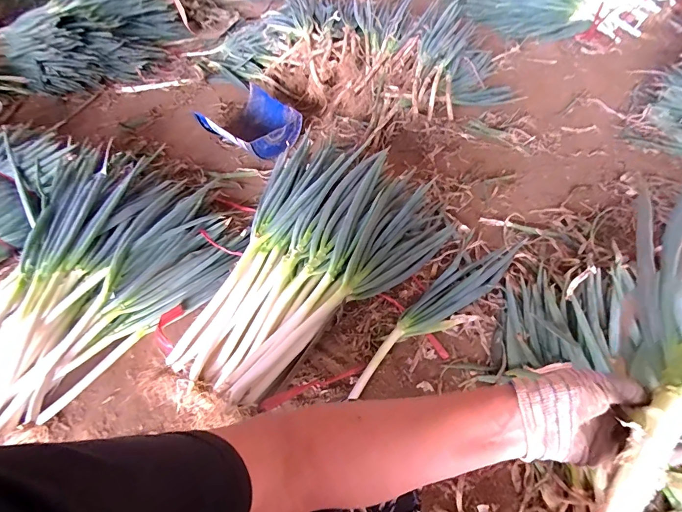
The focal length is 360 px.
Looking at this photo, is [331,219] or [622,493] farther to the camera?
[331,219]

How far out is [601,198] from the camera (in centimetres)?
129.2

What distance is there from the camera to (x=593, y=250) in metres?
1.109

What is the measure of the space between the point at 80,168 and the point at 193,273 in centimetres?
61.6

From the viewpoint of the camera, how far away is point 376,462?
319 millimetres

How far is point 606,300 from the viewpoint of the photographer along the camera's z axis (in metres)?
0.846

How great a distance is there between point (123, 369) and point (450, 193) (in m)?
1.173

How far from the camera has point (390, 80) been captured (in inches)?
67.07

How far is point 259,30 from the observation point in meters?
2.289

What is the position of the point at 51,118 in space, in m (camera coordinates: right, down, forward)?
(-1.699, -0.807, 2.131)

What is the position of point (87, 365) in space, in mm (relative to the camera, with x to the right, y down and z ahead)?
(-674, 290, 965)

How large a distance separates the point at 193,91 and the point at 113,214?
124.1 centimetres

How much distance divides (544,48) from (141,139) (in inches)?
96.94

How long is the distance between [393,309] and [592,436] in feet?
2.262

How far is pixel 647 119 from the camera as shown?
5.385ft

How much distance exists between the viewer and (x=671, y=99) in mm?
1654

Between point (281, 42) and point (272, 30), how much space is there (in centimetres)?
10.7

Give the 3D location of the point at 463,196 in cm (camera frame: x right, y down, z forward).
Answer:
(44.5, -21.5, 132.1)

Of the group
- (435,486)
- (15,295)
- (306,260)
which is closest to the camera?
(435,486)

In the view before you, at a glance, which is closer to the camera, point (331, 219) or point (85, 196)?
point (331, 219)

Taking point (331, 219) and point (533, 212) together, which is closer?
point (331, 219)

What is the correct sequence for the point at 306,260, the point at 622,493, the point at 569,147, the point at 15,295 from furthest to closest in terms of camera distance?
the point at 569,147
the point at 15,295
the point at 306,260
the point at 622,493

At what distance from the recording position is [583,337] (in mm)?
802
